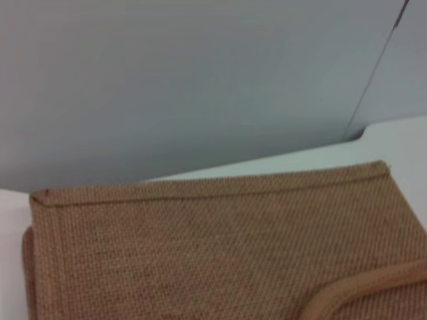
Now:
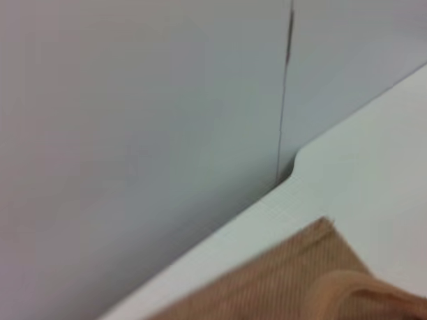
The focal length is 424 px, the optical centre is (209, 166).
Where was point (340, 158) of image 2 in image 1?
[407, 141]
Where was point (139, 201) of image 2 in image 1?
[224, 95]
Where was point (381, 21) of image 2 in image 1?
out of view
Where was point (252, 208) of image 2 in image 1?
[316, 150]
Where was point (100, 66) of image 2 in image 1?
out of view
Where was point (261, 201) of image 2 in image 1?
[326, 148]
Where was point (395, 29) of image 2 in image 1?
out of view
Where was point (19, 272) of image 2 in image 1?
[108, 108]
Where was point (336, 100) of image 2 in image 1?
[417, 91]
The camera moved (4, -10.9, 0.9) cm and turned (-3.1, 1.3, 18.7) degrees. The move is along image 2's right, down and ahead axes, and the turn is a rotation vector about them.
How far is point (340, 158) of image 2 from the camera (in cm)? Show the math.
In image 1: (407, 141)
Lens distortion: small
Without the rotation = (407, 141) rotated by (3.1, -1.3, -18.7) degrees = (375, 58)
Shift in y = 58 - 158 = -100 px
Pixels from centre = 58 - 166 = -108 px
Depth = (focal length · move down - pixels from centre · move ahead) / shift = (424 · (-10.9) - (-108) · 0.9) / (-100) = (-4621.6 - (-97.2)) / (-100) = -4524.4 / (-100) = 45.2 cm
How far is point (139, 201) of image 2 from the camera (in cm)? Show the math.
In image 1: (224, 95)
Lens distortion: small
Without the rotation = (224, 95) rotated by (3.1, -1.3, -18.7) degrees = (187, 72)
Shift in y = 72 - 201 = -129 px
Pixels from centre = 72 - 166 = -94 px
Depth = (focal length · move down - pixels from centre · move ahead) / shift = (424 · (-10.9) - (-94) · 0.9) / (-129) = (-4621.6 - (-84.6)) / (-129) = -4537 / (-129) = 35.2 cm
